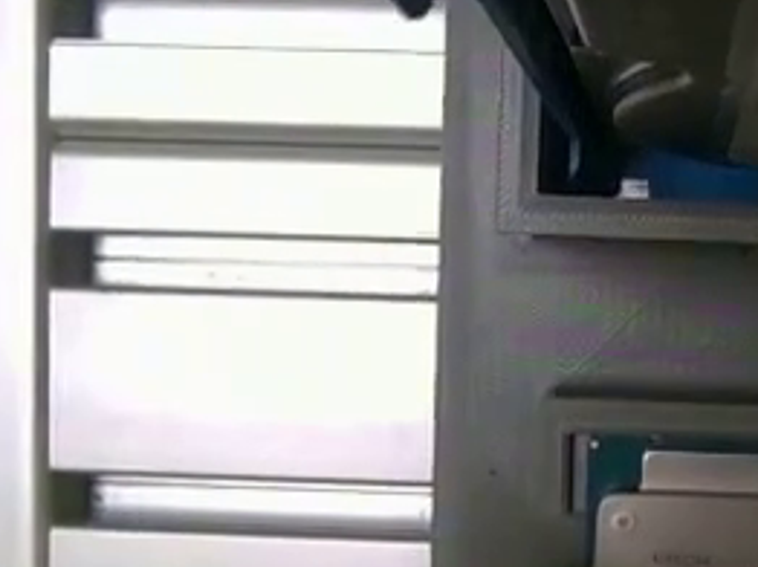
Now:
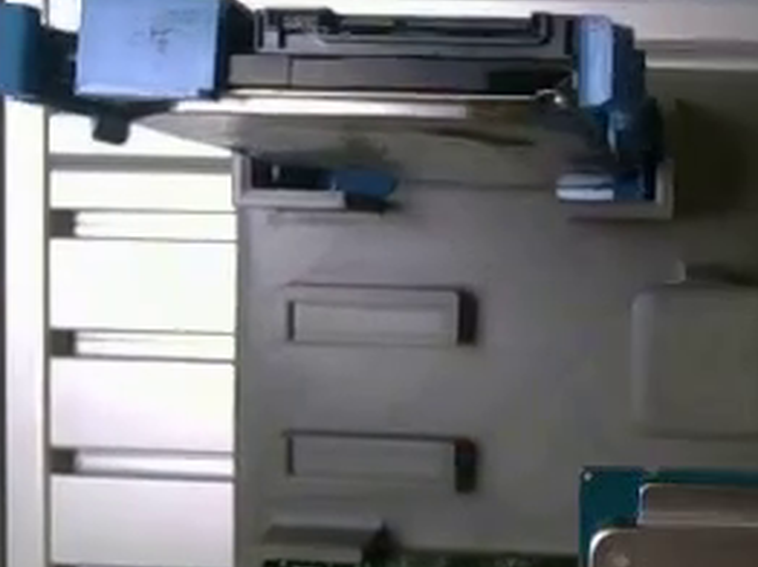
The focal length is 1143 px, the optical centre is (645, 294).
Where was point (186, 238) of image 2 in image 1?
[323, 296]
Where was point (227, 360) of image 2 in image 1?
[403, 537]
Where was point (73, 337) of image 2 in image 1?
[93, 489]
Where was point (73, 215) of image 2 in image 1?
[93, 248]
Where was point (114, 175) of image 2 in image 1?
[178, 167]
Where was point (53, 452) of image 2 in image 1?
out of view
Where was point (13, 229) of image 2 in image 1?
out of view
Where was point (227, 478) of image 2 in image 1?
out of view
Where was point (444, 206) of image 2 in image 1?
out of view
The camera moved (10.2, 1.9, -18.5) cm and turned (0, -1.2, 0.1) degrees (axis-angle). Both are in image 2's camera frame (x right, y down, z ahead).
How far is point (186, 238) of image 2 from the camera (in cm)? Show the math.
Match in image 1: (323, 296)
Lens distortion: small
Without the rotation = (323, 296) rotated by (0, 1.2, -0.1) degrees = (349, 297)
Shift in x = 349 - 186 = 163 px
Pixels from centre = 349 - 645 = -296 px
Depth = (focal length * move right - pixels from centre * move ahead) / shift = (1143 * 10.2 - (-296) * (-18.5)) / 163 = (11658.6 - 5476) / 163 = 6182.6 / 163 = 37.9 cm
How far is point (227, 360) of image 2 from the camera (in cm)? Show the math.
Match in image 1: (403, 537)
Lens distortion: small
Without the rotation = (403, 537) rotated by (0, 1.2, -0.1) degrees = (428, 536)
Shift in x = 428 - 227 = 201 px
Pixels from centre = 428 - 645 = -217 px
Depth = (focal length * move right - pixels from centre * move ahead) / shift = (1143 * 10.2 - (-217) * (-18.5)) / 201 = (11658.6 - 4014.5) / 201 = 7644.1 / 201 = 38.0 cm
